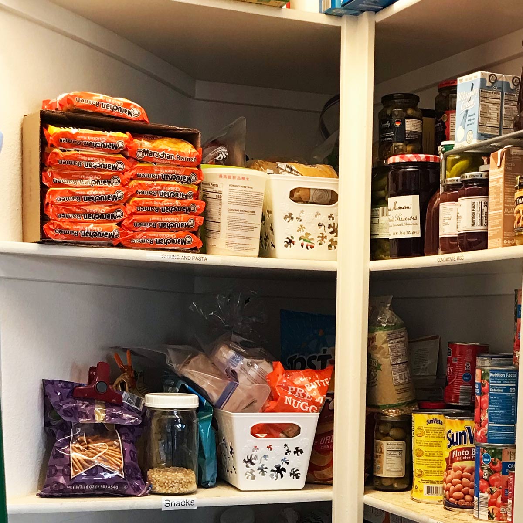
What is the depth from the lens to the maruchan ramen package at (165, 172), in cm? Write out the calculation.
Opposite edges: (129, 170), (202, 177)
Physical size across the line of sight ≈ 14.9 cm
Size in pixels = √((202 - 129)² + (177 - 170)²) = 73 px
Focal length ≈ 690 px
Distance = focal length × physical size / size in pixels = 690 × 14.9 / 73 = 140.8 cm
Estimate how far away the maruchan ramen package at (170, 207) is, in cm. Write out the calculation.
Opposite edges: (125, 206), (205, 206)
Physical size across the line of sight ≈ 16.1 cm
Size in pixels = 205 - 125 = 80 px
Distance = focal length × physical size / size in pixels = 690 × 16.1 / 80 = 138.9 cm
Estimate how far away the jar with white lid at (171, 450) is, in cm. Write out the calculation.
Opposite edges: (171, 392), (171, 495)
Physical size across the line of sight ≈ 21.5 cm
Size in pixels = 495 - 392 = 103 px
Distance = focal length × physical size / size in pixels = 690 × 21.5 / 103 = 144.0 cm
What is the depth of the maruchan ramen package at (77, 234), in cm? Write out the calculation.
Opposite edges: (43, 231), (120, 234)
Physical size across the line of sight ≈ 14.9 cm
Size in pixels = √((120 - 43)² + (234 - 231)²) = 77 px
Distance = focal length × physical size / size in pixels = 690 × 14.9 / 77 = 133.5 cm
